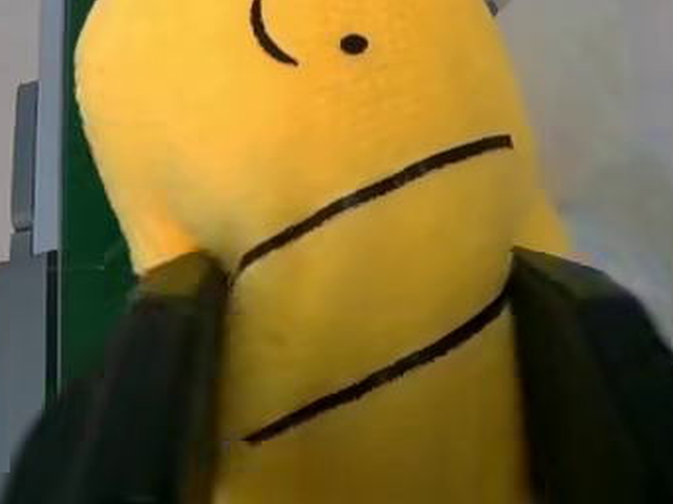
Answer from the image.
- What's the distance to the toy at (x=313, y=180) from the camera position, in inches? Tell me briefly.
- The depth is 3.4 in.
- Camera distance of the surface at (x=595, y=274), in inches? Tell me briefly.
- Depth: 3.5 in.
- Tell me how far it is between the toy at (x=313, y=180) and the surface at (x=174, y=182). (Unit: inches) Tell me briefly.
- It's about 0.7 in.
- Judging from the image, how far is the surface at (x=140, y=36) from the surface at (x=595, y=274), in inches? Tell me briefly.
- My estimate is 2.5 in.
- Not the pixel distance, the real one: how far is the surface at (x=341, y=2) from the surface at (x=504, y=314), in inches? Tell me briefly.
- They're about 1.6 in apart.
